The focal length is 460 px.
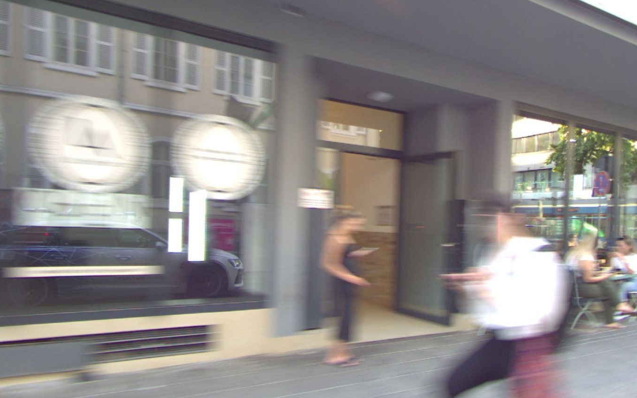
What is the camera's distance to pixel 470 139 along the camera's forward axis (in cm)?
691

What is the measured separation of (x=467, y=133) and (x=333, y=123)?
3.06 meters

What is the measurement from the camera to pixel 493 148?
6559 millimetres

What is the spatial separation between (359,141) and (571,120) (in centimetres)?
345

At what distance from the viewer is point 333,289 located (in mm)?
4412

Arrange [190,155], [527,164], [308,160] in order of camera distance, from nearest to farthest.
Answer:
1. [190,155]
2. [308,160]
3. [527,164]

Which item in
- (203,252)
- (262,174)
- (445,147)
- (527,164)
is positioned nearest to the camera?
(262,174)

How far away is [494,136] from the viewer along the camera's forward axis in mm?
6509

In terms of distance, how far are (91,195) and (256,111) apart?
199 centimetres

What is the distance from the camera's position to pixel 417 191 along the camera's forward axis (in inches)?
367

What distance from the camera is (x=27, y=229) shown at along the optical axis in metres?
3.74

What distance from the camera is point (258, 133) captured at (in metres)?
5.12

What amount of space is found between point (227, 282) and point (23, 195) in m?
1.93

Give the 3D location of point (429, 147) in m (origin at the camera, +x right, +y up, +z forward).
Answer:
(1.63, 0.72, 6.82)

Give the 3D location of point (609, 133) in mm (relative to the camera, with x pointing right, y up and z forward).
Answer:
(5128, 1093, 8248)

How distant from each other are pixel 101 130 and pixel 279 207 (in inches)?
70.6

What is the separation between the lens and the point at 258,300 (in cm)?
481

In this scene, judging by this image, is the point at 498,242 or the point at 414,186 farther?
the point at 414,186

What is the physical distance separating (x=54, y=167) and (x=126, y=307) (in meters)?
6.94

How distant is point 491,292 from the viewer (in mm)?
2239

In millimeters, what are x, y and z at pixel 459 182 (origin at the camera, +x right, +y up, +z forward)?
(2126, 238, 6990)

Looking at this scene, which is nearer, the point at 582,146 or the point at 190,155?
the point at 190,155

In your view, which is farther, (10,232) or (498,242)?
(10,232)
